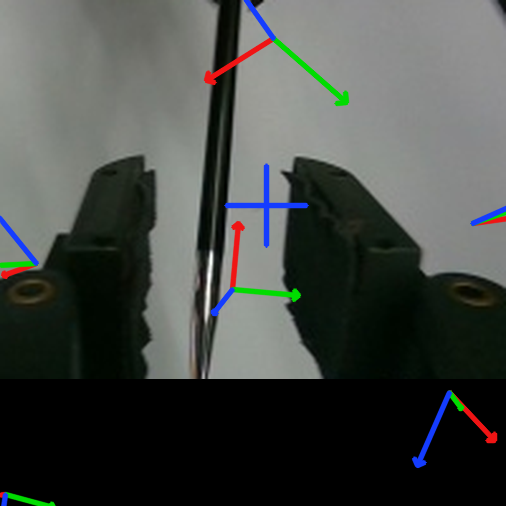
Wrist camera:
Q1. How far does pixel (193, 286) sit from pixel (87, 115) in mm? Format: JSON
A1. {"answer_mm": 84}

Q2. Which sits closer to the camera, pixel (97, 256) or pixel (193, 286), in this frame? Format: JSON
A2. {"answer": "pixel (97, 256)"}

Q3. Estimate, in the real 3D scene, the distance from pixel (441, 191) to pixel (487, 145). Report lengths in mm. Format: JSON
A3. {"answer_mm": 27}

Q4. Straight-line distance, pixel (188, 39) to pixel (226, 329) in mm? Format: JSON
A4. {"answer_mm": 121}

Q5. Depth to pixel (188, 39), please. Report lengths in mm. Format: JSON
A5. {"answer_mm": 233}

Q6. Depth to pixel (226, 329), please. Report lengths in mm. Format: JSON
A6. {"answer_mm": 214}

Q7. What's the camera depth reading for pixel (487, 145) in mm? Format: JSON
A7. {"answer_mm": 236}

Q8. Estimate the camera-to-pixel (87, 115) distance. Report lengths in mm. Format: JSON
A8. {"answer_mm": 223}

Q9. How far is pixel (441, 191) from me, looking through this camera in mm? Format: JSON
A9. {"answer_mm": 231}

